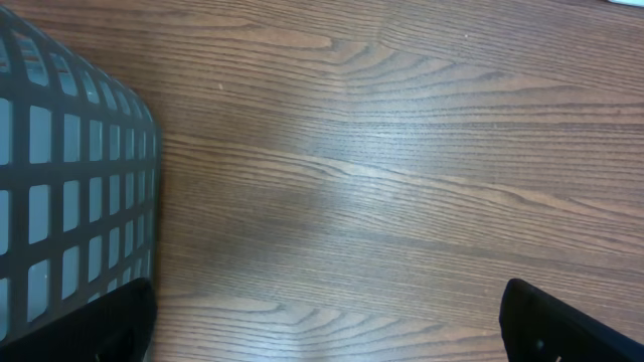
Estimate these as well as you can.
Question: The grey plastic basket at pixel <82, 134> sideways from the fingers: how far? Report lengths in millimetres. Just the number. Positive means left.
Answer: 132

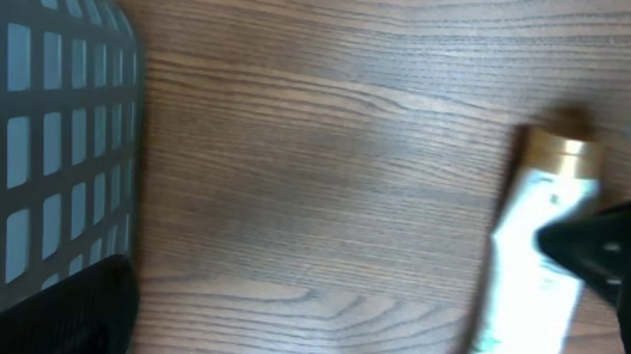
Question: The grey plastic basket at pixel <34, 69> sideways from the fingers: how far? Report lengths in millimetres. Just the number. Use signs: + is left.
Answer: 134

